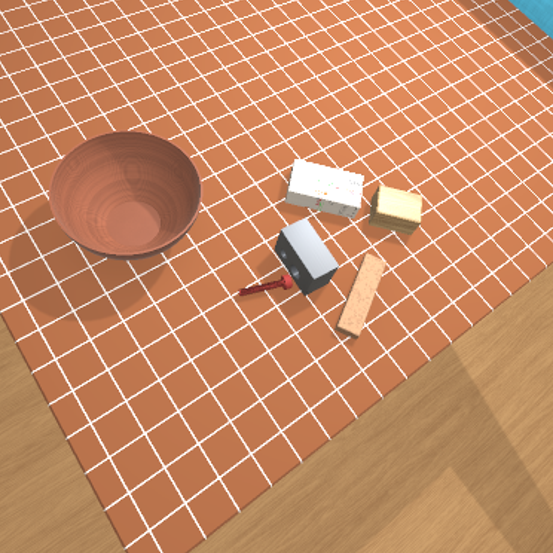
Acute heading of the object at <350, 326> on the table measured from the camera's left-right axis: 66°
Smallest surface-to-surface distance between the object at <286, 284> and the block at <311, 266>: 5 millimeters
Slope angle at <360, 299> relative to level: 0°
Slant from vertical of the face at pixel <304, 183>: 90°
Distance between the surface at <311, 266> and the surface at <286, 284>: 38 millimeters
